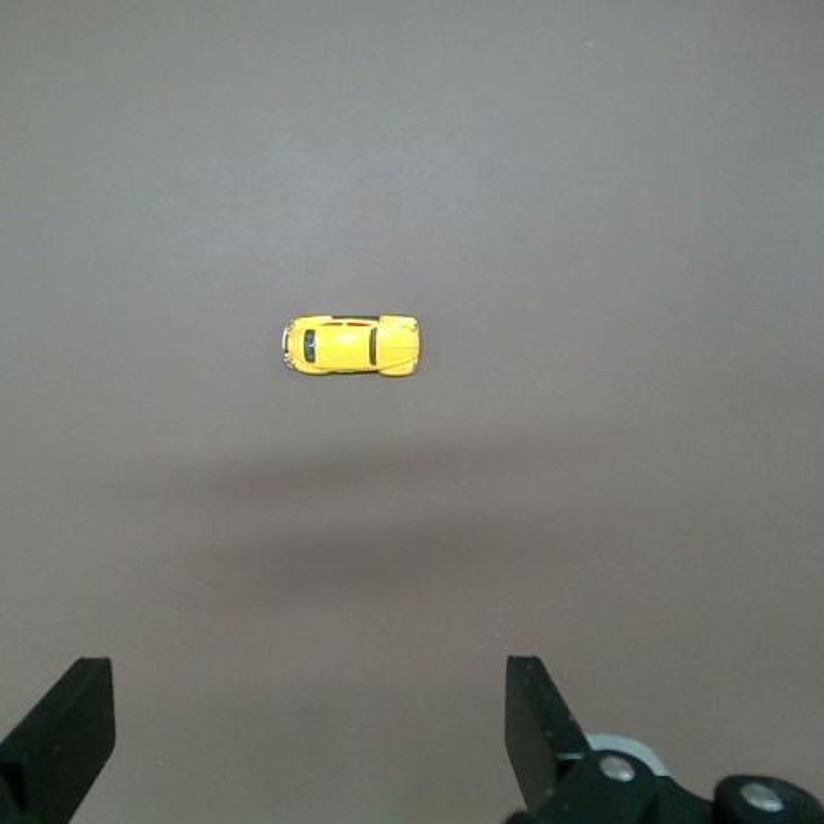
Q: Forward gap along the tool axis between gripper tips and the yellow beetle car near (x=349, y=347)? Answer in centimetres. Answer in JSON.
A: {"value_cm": 36.0}
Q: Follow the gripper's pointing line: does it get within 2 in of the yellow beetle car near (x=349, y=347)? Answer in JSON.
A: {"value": false}
